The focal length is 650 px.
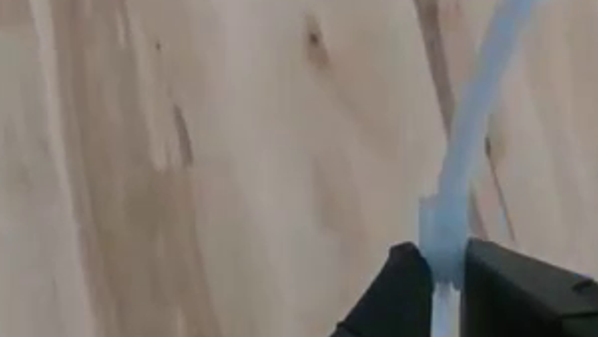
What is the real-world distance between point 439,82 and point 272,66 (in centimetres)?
7.9

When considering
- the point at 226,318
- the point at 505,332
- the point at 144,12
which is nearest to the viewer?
the point at 505,332

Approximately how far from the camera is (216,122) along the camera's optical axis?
0.30 meters

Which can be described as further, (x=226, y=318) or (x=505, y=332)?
(x=226, y=318)

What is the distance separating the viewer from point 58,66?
313mm

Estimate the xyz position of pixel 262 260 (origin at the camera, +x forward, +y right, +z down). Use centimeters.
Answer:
(29.4, -1.5, 4.1)

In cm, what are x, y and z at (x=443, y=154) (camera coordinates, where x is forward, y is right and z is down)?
(29.2, 6.7, -0.6)

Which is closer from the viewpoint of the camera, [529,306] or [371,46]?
[529,306]

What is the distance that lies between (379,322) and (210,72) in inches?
9.62

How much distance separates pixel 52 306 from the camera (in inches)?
11.77

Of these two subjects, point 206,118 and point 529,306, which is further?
point 206,118

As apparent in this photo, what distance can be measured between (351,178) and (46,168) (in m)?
0.14

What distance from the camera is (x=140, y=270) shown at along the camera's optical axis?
0.978ft

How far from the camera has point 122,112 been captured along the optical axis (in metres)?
0.31

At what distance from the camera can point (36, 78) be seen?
0.31m

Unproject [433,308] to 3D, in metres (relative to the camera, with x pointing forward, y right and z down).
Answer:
(0.085, 0.018, 0.019)

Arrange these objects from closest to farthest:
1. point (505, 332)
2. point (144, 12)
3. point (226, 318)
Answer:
point (505, 332) → point (226, 318) → point (144, 12)

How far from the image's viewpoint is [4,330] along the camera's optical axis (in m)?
0.30

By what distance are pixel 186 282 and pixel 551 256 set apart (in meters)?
0.17

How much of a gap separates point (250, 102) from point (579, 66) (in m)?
0.16

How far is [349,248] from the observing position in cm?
29.2

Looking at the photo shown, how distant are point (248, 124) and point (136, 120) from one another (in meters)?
0.05

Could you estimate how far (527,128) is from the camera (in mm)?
292
